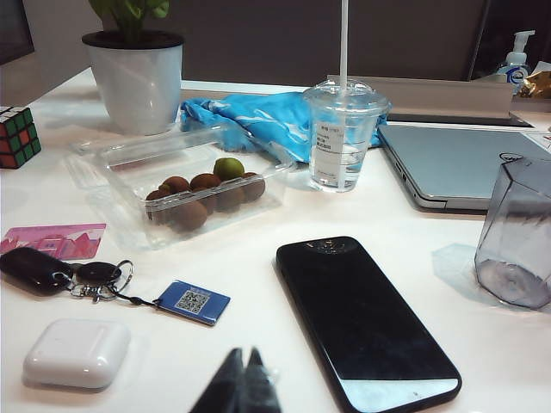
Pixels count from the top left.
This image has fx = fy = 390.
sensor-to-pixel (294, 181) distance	48 cm.
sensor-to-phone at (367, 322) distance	28 cm.
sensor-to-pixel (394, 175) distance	51 cm.
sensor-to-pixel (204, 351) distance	27 cm.
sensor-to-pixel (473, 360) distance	27 cm.
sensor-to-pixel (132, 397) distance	24 cm.
